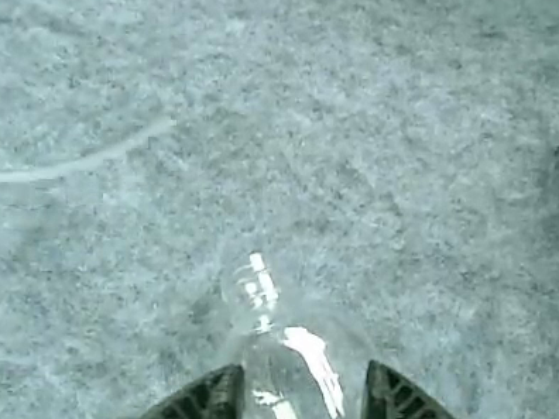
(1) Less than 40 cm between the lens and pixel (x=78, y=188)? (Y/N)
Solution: Y
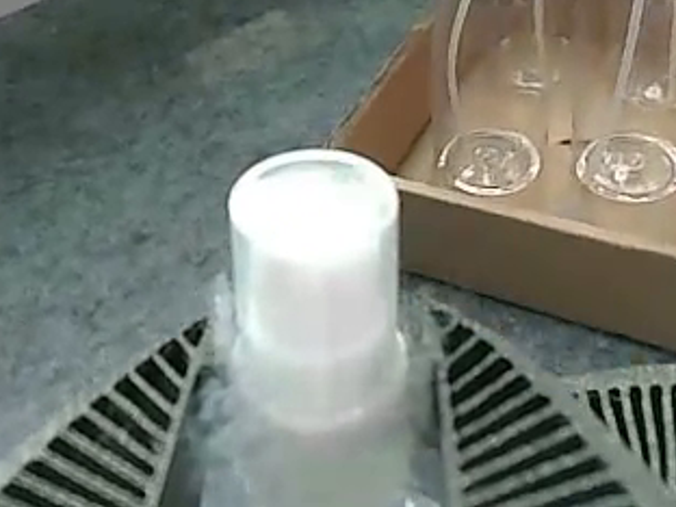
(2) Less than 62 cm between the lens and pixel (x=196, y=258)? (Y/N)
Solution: Y
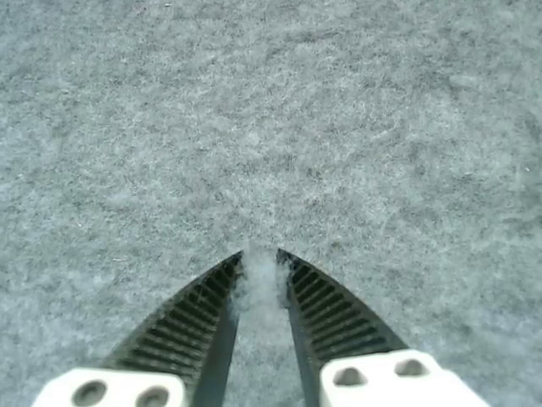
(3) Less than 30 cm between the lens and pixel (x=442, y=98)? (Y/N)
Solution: Y
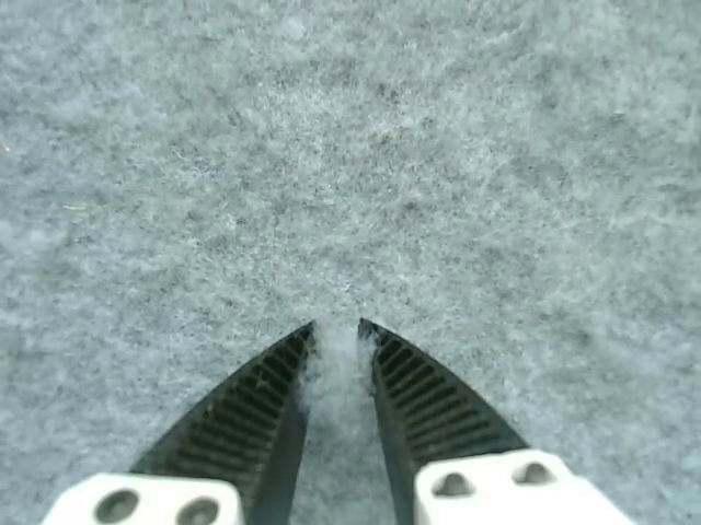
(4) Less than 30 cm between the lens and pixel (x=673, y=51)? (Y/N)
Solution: Y
